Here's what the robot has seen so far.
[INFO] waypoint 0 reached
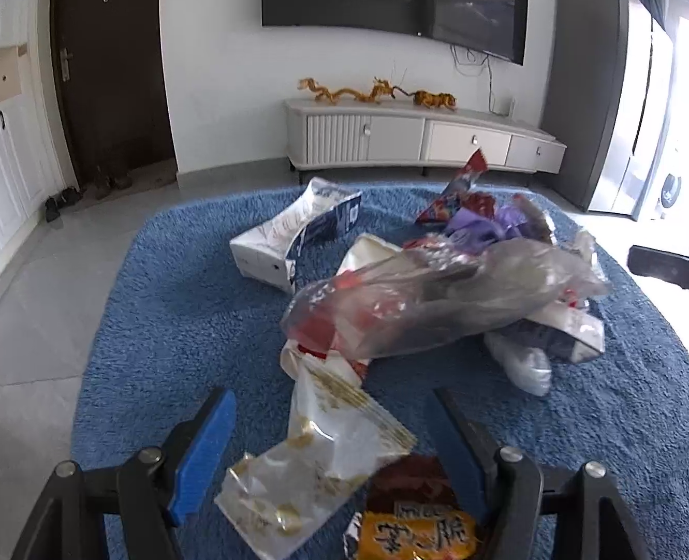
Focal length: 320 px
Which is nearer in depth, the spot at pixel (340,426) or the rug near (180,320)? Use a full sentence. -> Between the spot at pixel (340,426) and the rug near (180,320), the one that comes first in depth is the spot at pixel (340,426).
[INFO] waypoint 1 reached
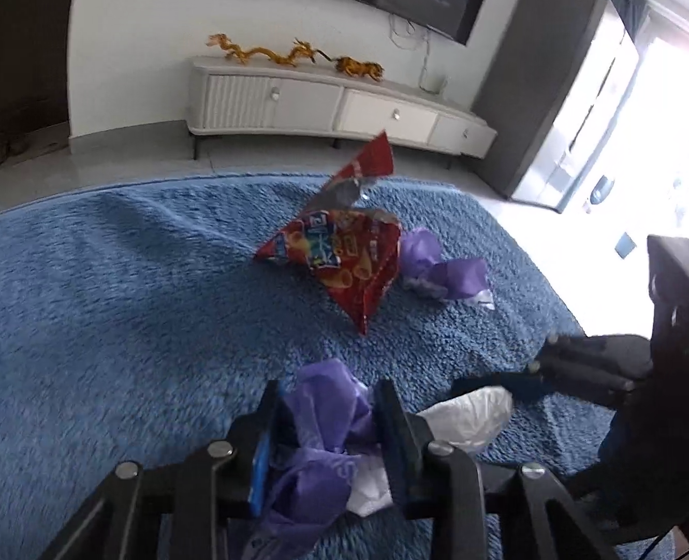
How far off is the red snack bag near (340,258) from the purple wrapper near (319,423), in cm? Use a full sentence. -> Measured point to point, the purple wrapper near (319,423) and the red snack bag near (340,258) are 9.8 cm apart.
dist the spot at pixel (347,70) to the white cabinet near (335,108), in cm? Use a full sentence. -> The direct distance between the spot at pixel (347,70) and the white cabinet near (335,108) works out to 23.6 cm.
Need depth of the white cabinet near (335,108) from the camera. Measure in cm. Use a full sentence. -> The white cabinet near (335,108) lies at roughly 128.3 cm from the camera.
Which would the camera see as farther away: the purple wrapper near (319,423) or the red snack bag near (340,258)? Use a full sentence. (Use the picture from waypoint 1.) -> Of the purple wrapper near (319,423) and the red snack bag near (340,258), the one sitting further away is the red snack bag.
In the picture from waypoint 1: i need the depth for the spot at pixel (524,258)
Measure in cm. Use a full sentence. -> The spot at pixel (524,258) lies at roughly 31.2 cm from the camera.
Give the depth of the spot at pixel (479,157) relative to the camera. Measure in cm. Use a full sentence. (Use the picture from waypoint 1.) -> The distance between the lens and the spot at pixel (479,157) is 194.8 cm.
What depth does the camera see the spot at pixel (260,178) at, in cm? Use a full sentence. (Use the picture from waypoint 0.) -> The spot at pixel (260,178) appears at a camera distance of 153.8 cm.
